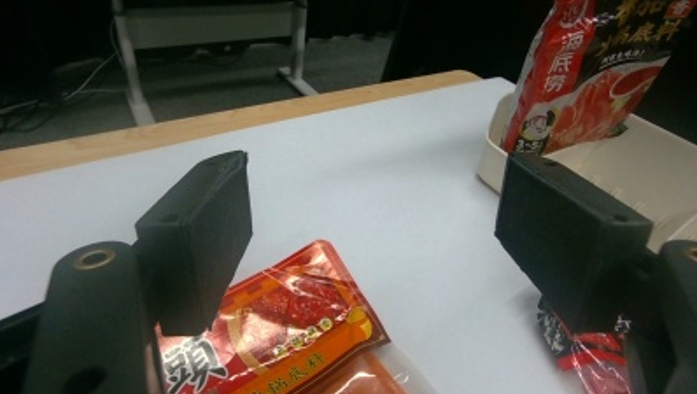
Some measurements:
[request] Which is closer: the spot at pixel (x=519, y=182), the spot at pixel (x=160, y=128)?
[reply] The spot at pixel (x=519, y=182)
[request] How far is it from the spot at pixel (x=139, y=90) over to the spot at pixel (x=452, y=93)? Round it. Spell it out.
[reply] One hundred forty-five centimetres
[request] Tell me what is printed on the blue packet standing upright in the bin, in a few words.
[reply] That packet is red, with Chinese characters.
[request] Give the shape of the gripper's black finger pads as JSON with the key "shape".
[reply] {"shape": "rectangular block"}
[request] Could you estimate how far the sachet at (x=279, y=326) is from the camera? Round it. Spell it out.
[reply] Twenty-five centimetres
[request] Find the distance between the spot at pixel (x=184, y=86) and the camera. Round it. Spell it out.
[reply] One hundred eighty-three centimetres
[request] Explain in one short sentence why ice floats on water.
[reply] Ice floats because it is less dense than liquid water.
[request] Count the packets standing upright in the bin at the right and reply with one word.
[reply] One
